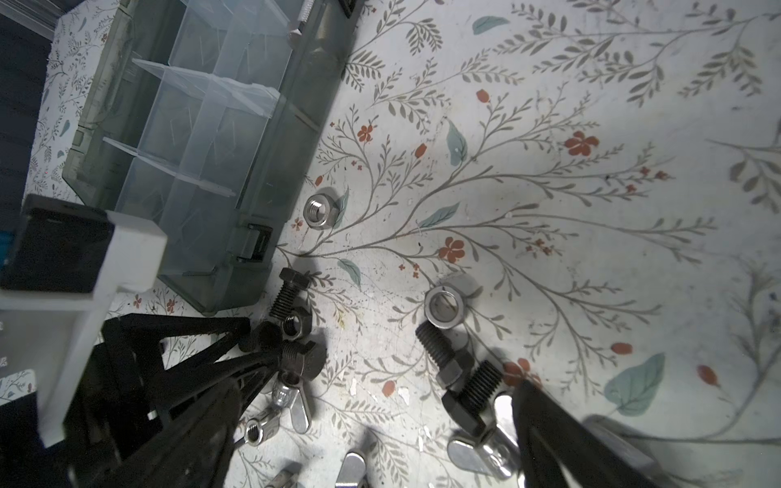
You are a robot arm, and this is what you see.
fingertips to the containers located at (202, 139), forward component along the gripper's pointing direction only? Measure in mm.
around 157 millimetres
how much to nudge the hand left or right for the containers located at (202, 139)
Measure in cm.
left 12.9 centimetres
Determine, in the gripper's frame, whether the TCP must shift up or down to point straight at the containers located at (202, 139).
up
